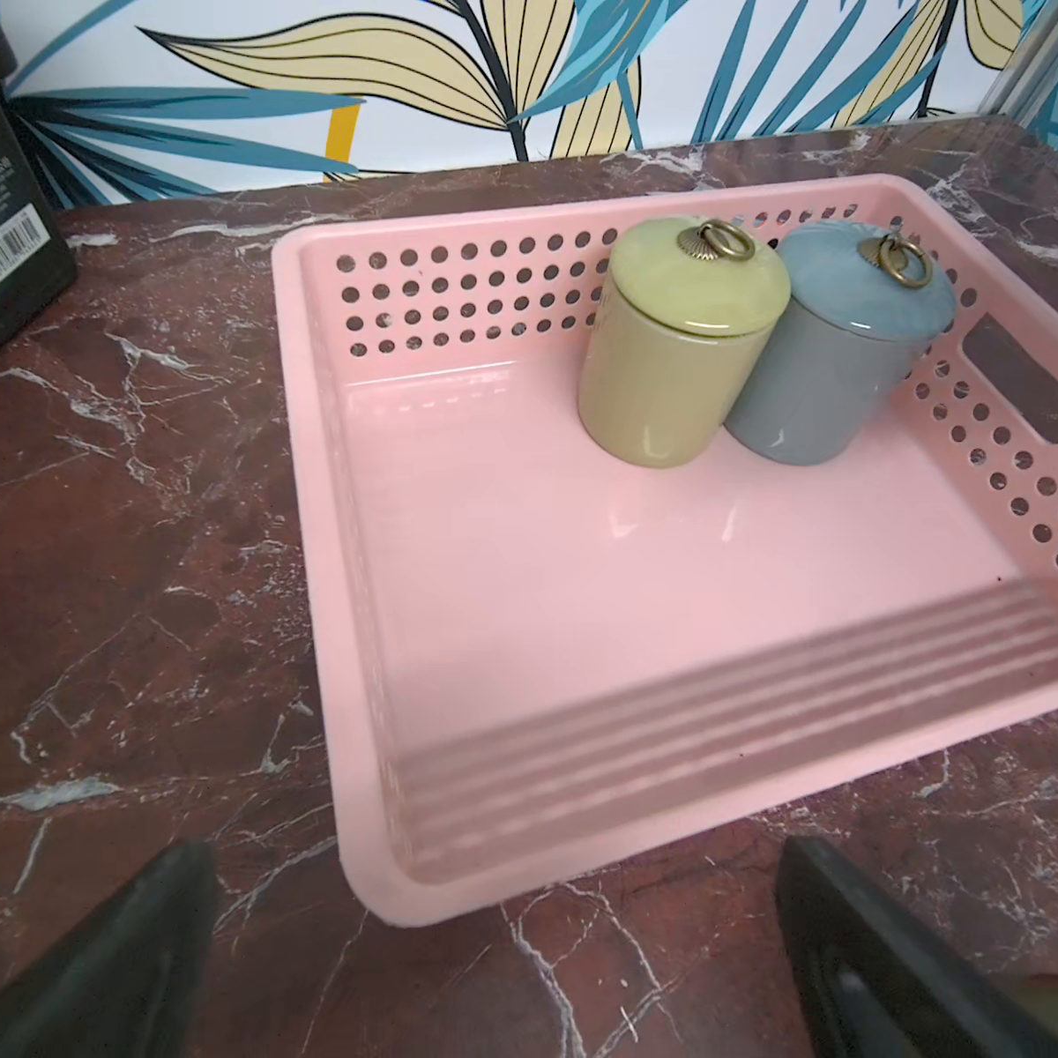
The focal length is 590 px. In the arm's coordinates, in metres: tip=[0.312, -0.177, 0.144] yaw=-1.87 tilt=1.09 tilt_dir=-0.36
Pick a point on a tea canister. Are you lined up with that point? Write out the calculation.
Tea canister: at (698, 284)
Spot straight below the gripper: (472, 897)
Error right in the image ≈ 0.088 m
Error up in the image ≈ 0.204 m
Image right, in the arm's axes = (cos(yaw), sin(yaw)) = (cos(-1.87), sin(-1.87)) = (-0.295, -0.956)
Image up, in the arm's axes = (-sin(yaw), cos(yaw)) = (0.956, -0.295)
Move = error right · image right + error up · image up = 0.088 · (-0.295, -0.956) + 0.204 · (0.956, -0.295) = (0.169, -0.144) m
New position = tip + move = (0.312, -0.177) + (0.169, -0.144) = (0.481, -0.321) m
Distance to move = √(0.169² + (-0.144)²) = 0.222 m
Lined up (within 0.02 m)? 0.222 ≥ 0.02, so no
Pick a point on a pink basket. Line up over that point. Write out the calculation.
Pink basket: at (622, 651)
Spot straight below the gripper: (472, 897)
Error right in the image ≈ 0.068 m
Error up in the image ≈ 0.094 m
Image right, in the arm's axes = (cos(yaw), sin(yaw)) = (cos(-1.87), sin(-1.87)) = (-0.295, -0.956)
Image up, in the arm's axes = (-sin(yaw), cos(yaw)) = (0.956, -0.295)
Move = error right · image right + error up · image up = 0.068 · (-0.295, -0.956) + 0.094 · (0.956, -0.295) = (0.070, -0.093) m
New position = tip + move = (0.312, -0.177) + (0.070, -0.093) = (0.382, -0.270) m
Distance to move = √(0.070² + (-0.093)²) = 0.116 m
Lined up already (within 0.02 m)? 0.116 ≥ 0.02, so no
